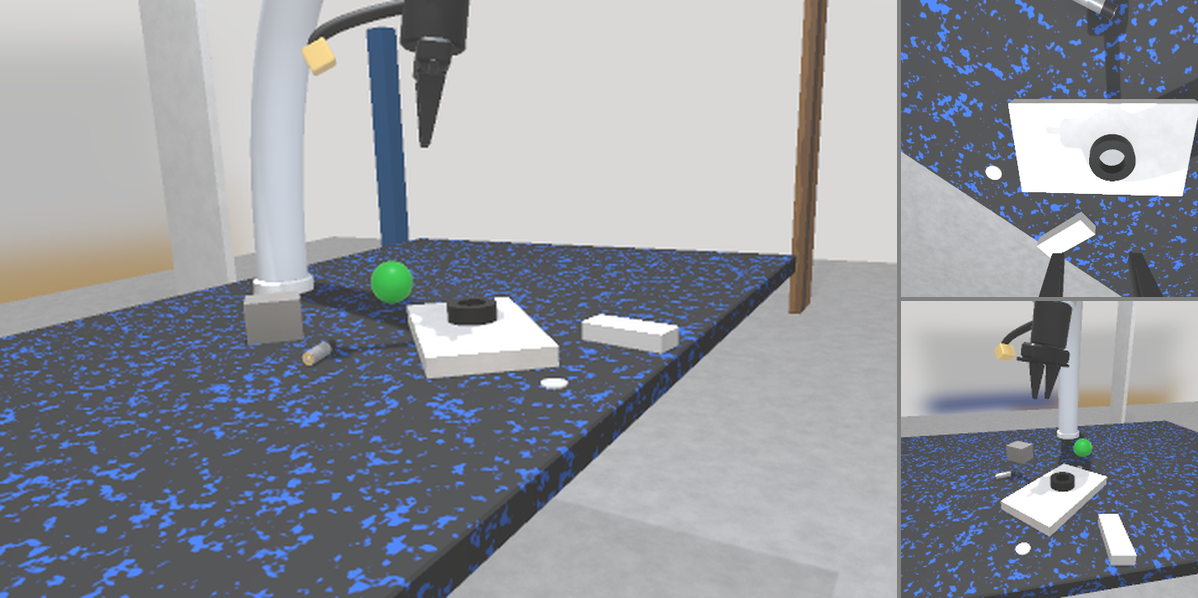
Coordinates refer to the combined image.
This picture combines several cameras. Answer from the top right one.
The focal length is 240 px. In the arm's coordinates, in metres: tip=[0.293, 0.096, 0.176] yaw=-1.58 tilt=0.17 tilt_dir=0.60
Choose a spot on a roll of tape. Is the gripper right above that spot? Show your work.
Roll of tape: pixel (1115, 169)
Spot straight below the gripper: (1100, 121)
Error right in the picture ≈ 0.022 m
Error up in the picture ≈ -0.057 m
Picture right, in the arm's axes = (cos(yaw), sin(yaw)) = (cos(-1.58), sin(-1.58)) = (-0.009, -1.000)
Picture up, in the arm's axes = (-sin(yaw), cos(yaw)) = (1.000, -0.009)
Move = error right × picture right + error up × picture up = 0.022 × (-0.009, -1.000) + (-0.057) × (1.000, -0.009) = (-0.057, -0.021) m
New position = tip + move = (0.293, 0.096) + (-0.057, -0.021) = (0.236, 0.075) m
Length of the move = √((-0.057)² + (-0.021)²) = 0.061 m
Lined up (within 0.02 m)? 0.061 ≥ 0.02, so no
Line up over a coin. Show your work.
Coin: pixel (993, 172)
Spot straight below the gripper: (1100, 121)
Error right in the picture ≈ -0.149 m
Error up in the picture ≈ -0.092 m
Picture right, in the arm's axes = (cos(yaw), sin(yaw)) = (cos(-1.58), sin(-1.58)) = (-0.009, -1.000)
Picture up, in the arm's axes = (-sin(yaw), cos(yaw)) = (1.000, -0.009)
Move = error right × picture right + error up × picture up = -0.149 × (-0.009, -1.000) + (-0.092) × (1.000, -0.009) = (-0.091, 0.150) m
New position = tip + move = (0.293, 0.096) + (-0.091, 0.150) = (0.202, 0.246) m
Length of the move = √((-0.091)² + 0.150²) = 0.175 m
Lined up to begin with (within 0.02 m)? 0.175 ≥ 0.02, so no
